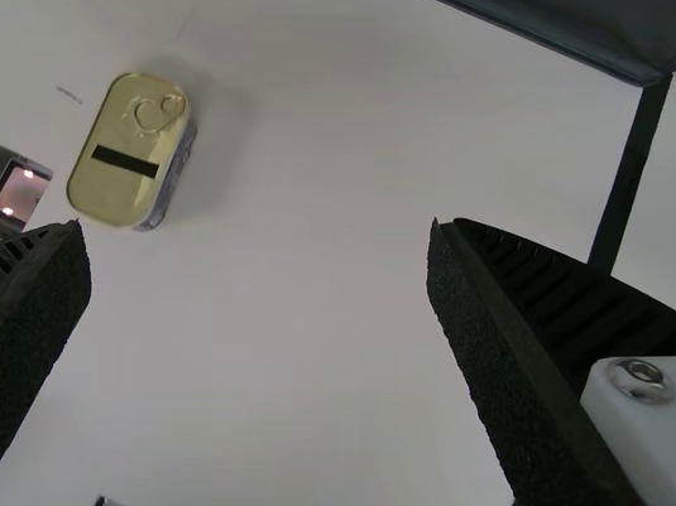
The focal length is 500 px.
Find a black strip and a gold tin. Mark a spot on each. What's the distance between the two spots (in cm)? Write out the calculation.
Black strip: at (104, 153), depth ≈ 31.4 cm
Gold tin: at (137, 147), depth ≈ 31.8 cm
Difference in the image plane ≈ 2.0 cm
Depth difference = 31.8 - 31.4 = 0.4 cm
Straight-line distance = √(difference in the image plane² + depth difference²) = √(2.0² + 0.4²) = 2.0 cm
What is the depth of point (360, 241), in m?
0.36
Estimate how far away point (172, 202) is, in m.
0.36
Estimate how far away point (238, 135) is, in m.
0.37
